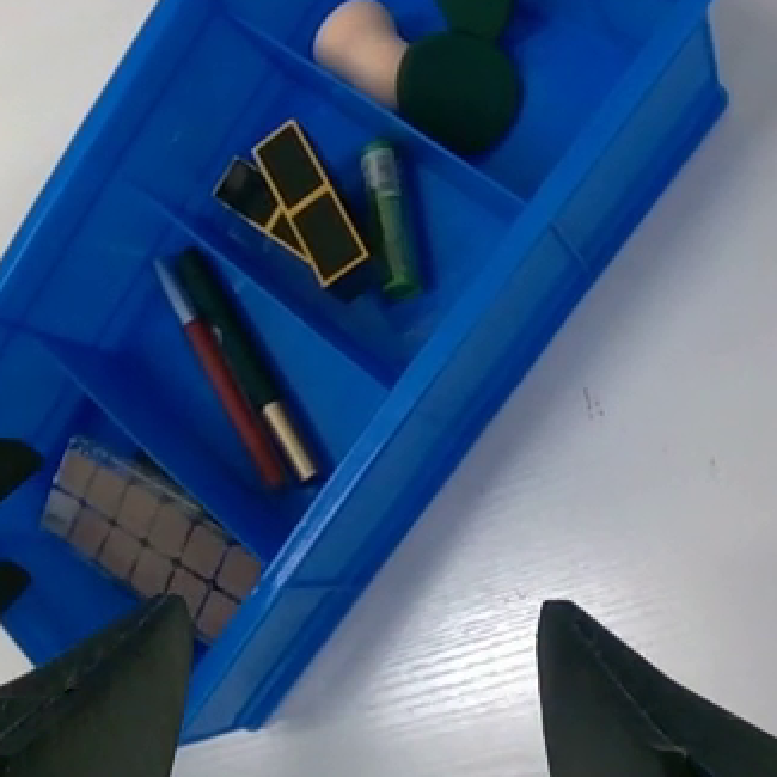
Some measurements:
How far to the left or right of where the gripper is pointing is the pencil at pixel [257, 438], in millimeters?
Left 58mm.
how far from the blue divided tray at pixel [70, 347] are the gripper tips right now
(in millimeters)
332mm.
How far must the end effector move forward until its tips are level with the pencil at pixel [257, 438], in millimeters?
208mm.
